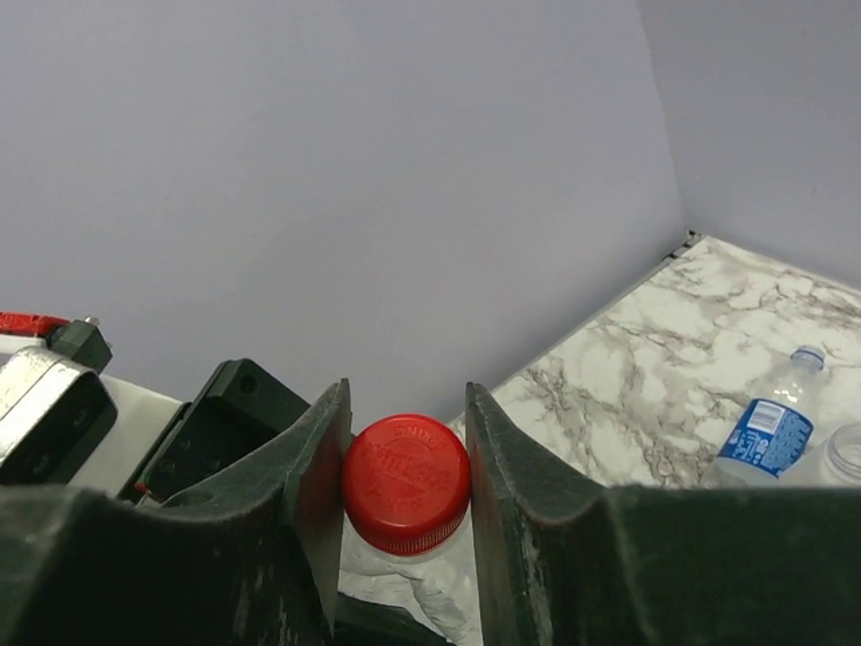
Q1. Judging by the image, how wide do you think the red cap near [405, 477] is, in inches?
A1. Roughly 1.1 inches.

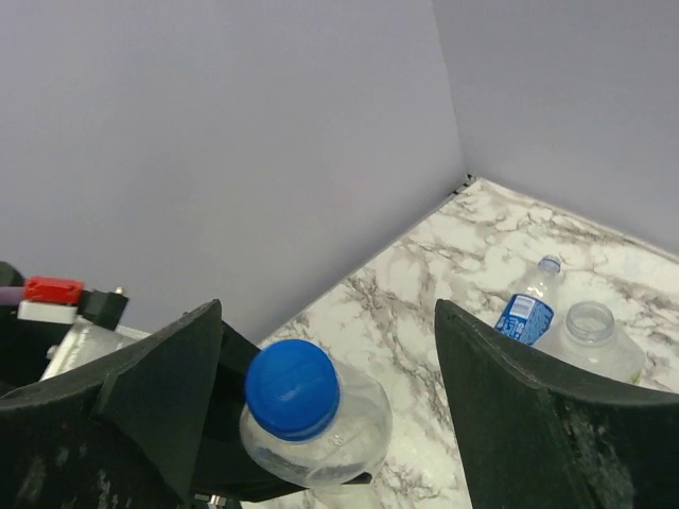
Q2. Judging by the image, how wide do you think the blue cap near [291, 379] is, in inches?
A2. Roughly 1.2 inches.

